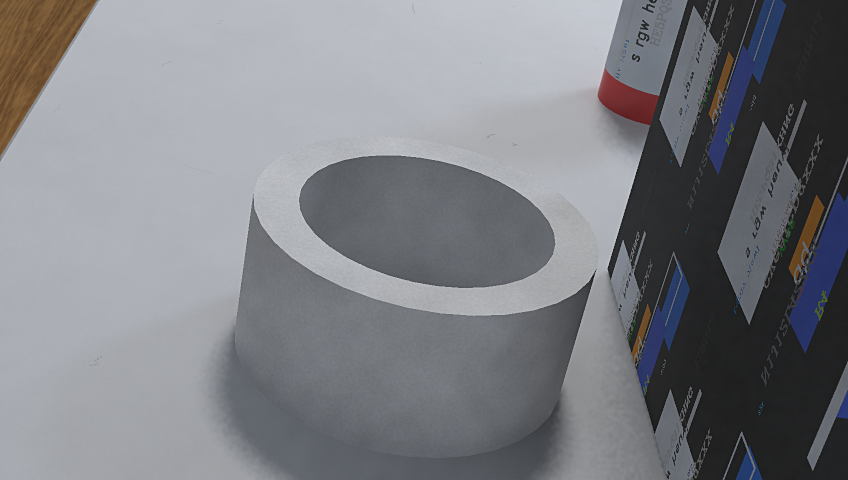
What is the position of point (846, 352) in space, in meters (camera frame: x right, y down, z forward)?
(0.088, 0.023, 0.268)

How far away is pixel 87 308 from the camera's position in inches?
15.34

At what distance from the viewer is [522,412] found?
1.200ft

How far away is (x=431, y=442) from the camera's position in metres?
0.356

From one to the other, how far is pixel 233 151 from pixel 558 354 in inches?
7.22

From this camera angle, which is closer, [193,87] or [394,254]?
[394,254]

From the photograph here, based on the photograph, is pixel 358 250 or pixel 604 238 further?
pixel 604 238

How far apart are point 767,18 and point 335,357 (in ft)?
0.479

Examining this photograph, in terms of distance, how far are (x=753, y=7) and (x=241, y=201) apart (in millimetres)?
196

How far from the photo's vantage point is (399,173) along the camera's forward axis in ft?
1.352

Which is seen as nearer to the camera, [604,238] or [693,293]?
[693,293]

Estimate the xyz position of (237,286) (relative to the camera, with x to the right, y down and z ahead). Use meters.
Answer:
(-0.060, 0.015, 0.415)

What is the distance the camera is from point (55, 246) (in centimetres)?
41.6

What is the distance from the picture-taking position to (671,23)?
570 mm

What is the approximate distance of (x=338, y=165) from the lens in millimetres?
398

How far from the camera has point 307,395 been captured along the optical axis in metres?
0.356

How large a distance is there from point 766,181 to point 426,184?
12.3 cm

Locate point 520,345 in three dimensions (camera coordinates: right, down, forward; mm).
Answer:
(26, 28, 348)

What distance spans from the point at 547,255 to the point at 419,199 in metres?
0.052

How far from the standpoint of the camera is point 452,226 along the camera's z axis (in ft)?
1.380

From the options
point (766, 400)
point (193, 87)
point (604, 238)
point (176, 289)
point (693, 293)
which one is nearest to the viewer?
point (766, 400)

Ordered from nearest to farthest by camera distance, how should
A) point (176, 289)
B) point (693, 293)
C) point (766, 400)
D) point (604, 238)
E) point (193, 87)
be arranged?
point (766, 400)
point (693, 293)
point (176, 289)
point (604, 238)
point (193, 87)

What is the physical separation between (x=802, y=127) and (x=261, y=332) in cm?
15.6
